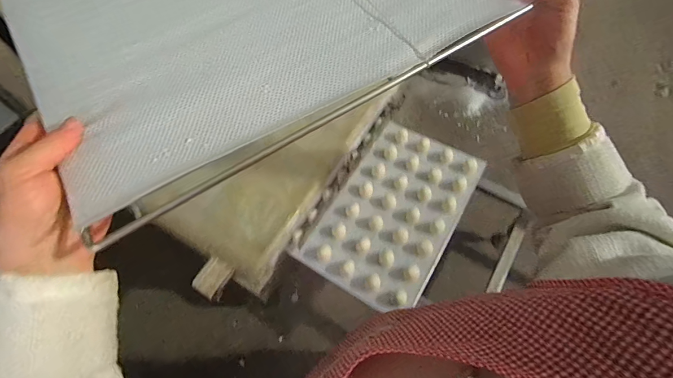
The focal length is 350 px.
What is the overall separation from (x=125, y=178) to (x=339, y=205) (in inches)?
42.65

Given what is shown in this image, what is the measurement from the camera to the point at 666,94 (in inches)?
22.66

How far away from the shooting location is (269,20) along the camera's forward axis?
0.34 meters

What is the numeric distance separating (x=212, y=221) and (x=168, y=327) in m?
1.29

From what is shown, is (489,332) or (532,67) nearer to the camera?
(489,332)

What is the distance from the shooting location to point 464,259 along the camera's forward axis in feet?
5.62

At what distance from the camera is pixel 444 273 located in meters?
1.75

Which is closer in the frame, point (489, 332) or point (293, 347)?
point (489, 332)

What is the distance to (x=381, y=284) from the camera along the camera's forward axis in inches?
46.67

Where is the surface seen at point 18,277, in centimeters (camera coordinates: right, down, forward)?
(-19.5, 5.4, 21.7)

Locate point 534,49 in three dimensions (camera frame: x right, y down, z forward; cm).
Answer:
(19.2, -13.5, 34.1)

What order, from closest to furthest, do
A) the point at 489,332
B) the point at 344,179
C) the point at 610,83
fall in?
the point at 489,332
the point at 610,83
the point at 344,179

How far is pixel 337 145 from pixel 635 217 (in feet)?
1.13

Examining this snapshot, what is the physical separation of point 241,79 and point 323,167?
19.0 centimetres

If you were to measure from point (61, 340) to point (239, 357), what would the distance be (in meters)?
1.50

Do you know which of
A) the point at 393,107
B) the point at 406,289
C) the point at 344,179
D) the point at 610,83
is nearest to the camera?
the point at 610,83

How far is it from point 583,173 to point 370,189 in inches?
40.08

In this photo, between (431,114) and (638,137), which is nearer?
(638,137)

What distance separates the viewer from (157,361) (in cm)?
145.8

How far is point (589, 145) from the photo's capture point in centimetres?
35.7

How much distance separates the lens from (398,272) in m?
1.22

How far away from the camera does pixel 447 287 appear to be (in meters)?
1.73

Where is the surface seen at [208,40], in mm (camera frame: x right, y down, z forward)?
(-119, -138, 328)
